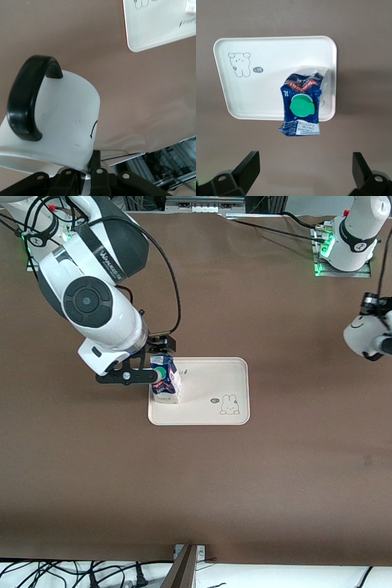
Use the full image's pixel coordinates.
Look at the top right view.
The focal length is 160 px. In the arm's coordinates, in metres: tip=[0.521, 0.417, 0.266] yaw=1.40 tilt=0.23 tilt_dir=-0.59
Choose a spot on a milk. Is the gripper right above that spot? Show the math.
Milk: pixel (303, 106)
Spot straight below the gripper: (317, 113)
Offset right in the picture ≈ -0.022 m
Offset up in the picture ≈ 0.014 m
Picture right, in the arm's axes = (cos(yaw), sin(yaw)) = (cos(1.40), sin(1.40)) = (0.170, 0.985)
Picture up, in the arm's axes = (-sin(yaw), cos(yaw)) = (-0.985, 0.170)
Move = offset right × picture right + offset up × picture up = -0.022 × (0.170, 0.985) + 0.014 × (-0.985, 0.170) = (-0.018, -0.019) m
Goal = tip + move = (0.521, 0.417) + (-0.018, -0.019) = (0.503, 0.398) m
Distance to move = √((-0.018)² + (-0.019)²) = 0.026 m
Lined up (within 0.02 m)? 0.026 ≥ 0.02, so no
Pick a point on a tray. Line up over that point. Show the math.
Tray: pixel (268, 90)
Spot straight below the gripper: (317, 113)
Offset right in the picture ≈ -0.149 m
Offset up in the picture ≈ -0.007 m (measured parallel to the ground, though from here the point appears above the landing spot)
Picture right, in the arm's axes = (cos(yaw), sin(yaw)) = (cos(1.40), sin(1.40)) = (0.170, 0.985)
Picture up, in the arm's axes = (-sin(yaw), cos(yaw)) = (-0.985, 0.170)
Move = offset right × picture right + offset up × picture up = -0.149 × (0.170, 0.985) + (-0.007) × (-0.985, 0.170) = (-0.018, -0.148) m
Goal = tip + move = (0.521, 0.417) + (-0.018, -0.148) = (0.503, 0.269) m
Distance to move = √((-0.018)² + (-0.148)²) = 0.149 m
Lined up before the move (within 0.02 m)? 0.149 ≥ 0.02, so no
